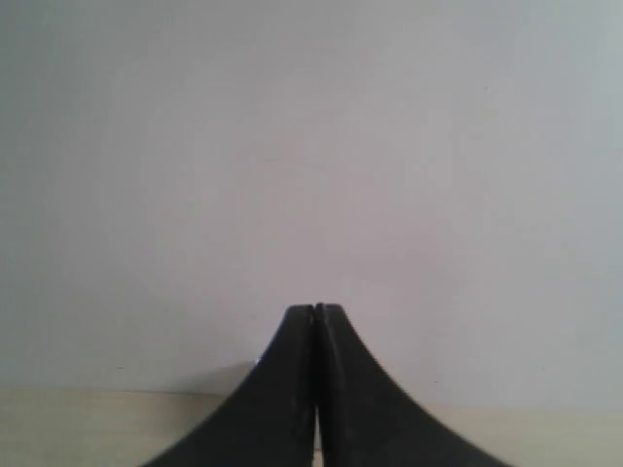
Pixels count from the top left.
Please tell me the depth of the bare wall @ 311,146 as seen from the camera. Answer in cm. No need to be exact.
67 centimetres from the camera.

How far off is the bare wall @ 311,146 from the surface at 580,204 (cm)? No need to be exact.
46 centimetres

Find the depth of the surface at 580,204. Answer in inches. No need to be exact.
It's about 31 inches away.

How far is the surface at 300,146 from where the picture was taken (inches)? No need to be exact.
Somewhere near 26 inches.

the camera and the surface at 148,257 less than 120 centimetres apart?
Yes

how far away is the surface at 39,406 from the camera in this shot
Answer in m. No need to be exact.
Maybe 0.61 metres.

